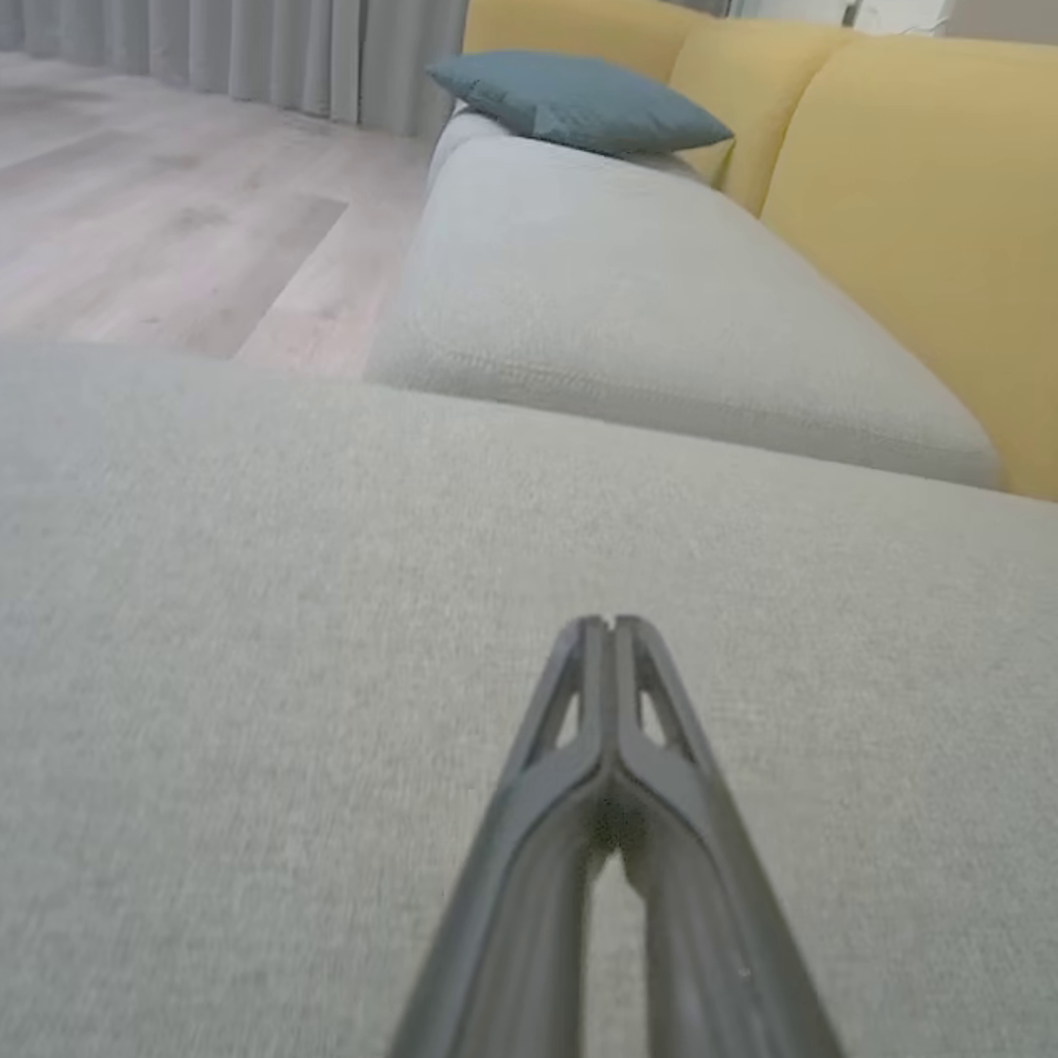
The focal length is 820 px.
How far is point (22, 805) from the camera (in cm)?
19.3
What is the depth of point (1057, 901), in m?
0.239
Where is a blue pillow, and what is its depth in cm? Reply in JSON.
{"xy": [581, 99], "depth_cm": 155.4}
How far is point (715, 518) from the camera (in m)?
0.382
